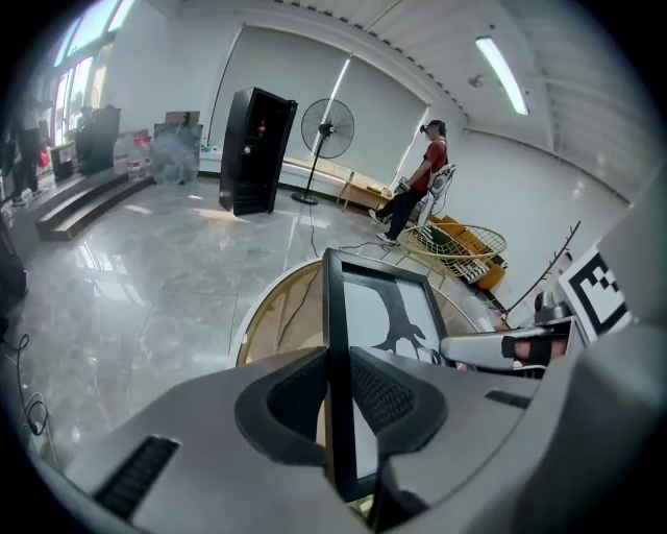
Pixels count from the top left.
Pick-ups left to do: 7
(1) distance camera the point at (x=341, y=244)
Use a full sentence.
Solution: The z-distance from the camera to the point at (x=341, y=244) is 1.50 m.
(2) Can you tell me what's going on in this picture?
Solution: A gripper holds a dark-framed picture over a round table in a bright room, with a person in a red top and headgear in the background.
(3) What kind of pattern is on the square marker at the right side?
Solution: It has a blocky black-and-white pattern.
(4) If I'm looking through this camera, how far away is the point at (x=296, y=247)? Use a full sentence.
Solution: The depth of the point at (x=296, y=247) is 1.20 m.
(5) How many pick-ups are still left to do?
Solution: 7 pick-ups
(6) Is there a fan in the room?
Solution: Yes, a fan on a tall stand is near the back windows.
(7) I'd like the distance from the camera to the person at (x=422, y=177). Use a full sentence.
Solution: Looking through the camera, the person at (x=422, y=177) is about 1.49 m away.
